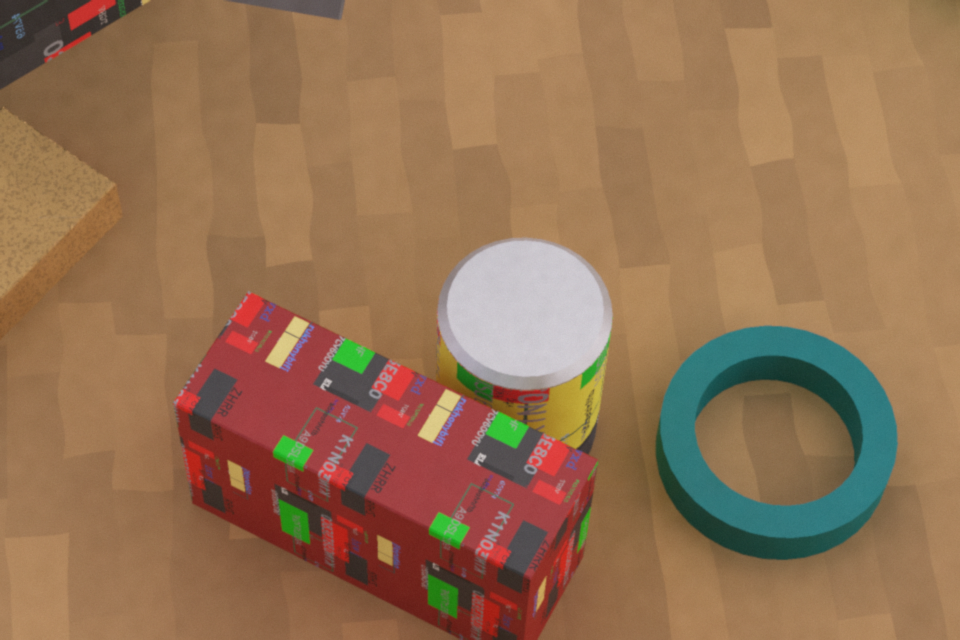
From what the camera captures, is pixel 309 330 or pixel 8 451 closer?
pixel 309 330

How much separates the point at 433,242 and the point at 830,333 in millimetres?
194

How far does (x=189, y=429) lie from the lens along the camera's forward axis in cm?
99.7

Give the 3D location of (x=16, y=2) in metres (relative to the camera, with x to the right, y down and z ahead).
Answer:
(-0.222, -0.152, 1.134)

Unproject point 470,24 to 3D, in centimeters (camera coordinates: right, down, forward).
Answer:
(-0.5, -15.0, 120.5)

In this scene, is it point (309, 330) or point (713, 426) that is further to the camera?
point (713, 426)

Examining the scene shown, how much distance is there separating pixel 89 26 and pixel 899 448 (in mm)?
451

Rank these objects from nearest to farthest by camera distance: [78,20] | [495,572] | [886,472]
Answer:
[495,572] → [886,472] → [78,20]

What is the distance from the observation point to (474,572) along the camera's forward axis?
0.969 meters

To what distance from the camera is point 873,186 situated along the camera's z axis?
116.2 cm

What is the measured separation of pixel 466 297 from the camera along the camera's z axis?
998 millimetres

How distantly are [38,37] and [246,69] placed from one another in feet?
0.340

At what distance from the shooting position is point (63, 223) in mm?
1105

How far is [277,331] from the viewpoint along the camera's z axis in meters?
0.999

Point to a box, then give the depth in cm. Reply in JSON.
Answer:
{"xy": [383, 475], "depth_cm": 96.7}

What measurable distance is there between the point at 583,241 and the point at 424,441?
0.664ft

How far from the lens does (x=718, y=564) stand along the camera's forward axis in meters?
1.060

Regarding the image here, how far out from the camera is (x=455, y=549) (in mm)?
960
